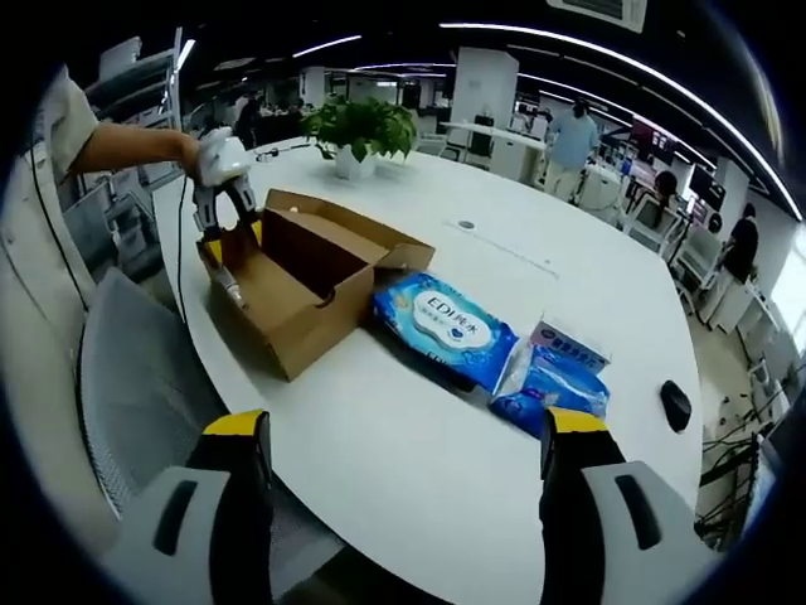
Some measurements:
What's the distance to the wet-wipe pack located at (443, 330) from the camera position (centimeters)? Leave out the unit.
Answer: 31.5
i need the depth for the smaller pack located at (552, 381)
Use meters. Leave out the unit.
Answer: 0.250
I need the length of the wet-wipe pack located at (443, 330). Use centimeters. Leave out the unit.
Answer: 18.7
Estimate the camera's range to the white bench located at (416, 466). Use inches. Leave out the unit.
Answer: 9.1
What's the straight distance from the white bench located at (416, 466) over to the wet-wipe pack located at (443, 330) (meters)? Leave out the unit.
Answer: 0.161
